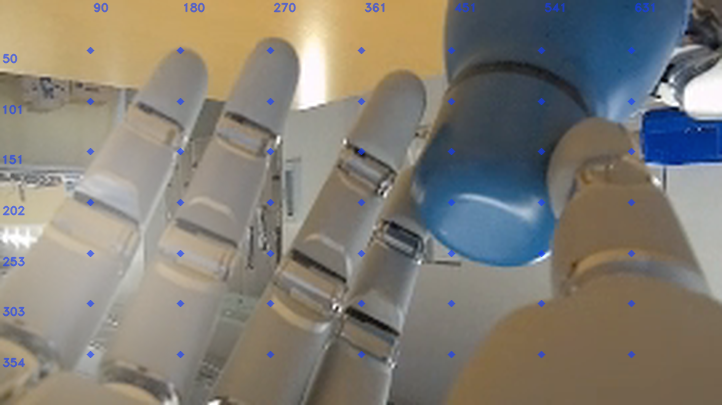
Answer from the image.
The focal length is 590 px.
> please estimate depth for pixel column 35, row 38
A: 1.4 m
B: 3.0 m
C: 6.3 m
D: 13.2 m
A: 1.4 m
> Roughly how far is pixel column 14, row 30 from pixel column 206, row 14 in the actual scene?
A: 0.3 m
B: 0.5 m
B: 0.5 m
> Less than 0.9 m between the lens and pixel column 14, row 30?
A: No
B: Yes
A: No
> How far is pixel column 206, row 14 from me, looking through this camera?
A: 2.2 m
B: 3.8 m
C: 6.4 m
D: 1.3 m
D: 1.3 m
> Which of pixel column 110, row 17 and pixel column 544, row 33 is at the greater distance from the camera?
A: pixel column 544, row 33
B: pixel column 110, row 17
B: pixel column 110, row 17
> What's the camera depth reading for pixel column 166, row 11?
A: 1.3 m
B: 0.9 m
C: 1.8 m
A: 1.3 m
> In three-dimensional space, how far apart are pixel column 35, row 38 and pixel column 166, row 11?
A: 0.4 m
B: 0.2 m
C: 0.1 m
A: 0.4 m
